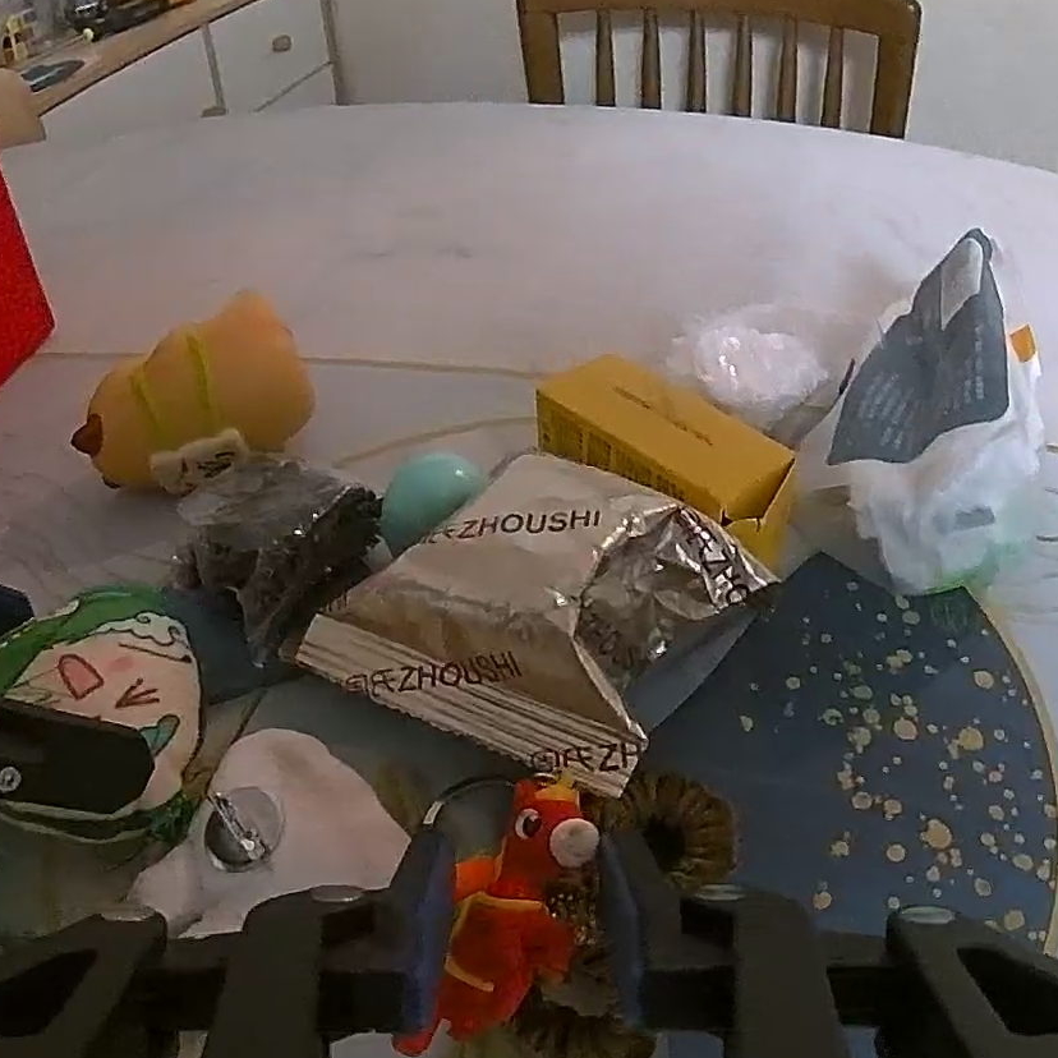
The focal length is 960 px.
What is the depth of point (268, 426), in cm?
27.8
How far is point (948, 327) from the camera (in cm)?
23.5
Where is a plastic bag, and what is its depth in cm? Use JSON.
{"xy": [934, 428], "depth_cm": 21.9}
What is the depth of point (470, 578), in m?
0.20
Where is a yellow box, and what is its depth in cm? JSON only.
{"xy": [608, 412], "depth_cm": 25.1}
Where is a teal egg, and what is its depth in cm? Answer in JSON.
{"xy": [431, 486], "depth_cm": 23.1}
